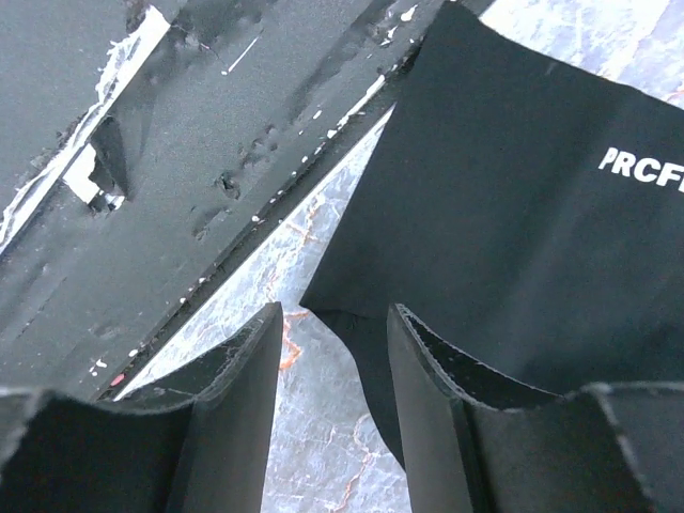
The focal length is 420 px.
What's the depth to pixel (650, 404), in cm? About 3.4 cm
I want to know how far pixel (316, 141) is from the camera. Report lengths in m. About 0.144 m
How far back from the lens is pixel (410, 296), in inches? About 6.4 in
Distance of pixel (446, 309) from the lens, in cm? About 16.4 cm
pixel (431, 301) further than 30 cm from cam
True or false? False
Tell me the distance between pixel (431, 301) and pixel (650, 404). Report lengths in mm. About 130 mm
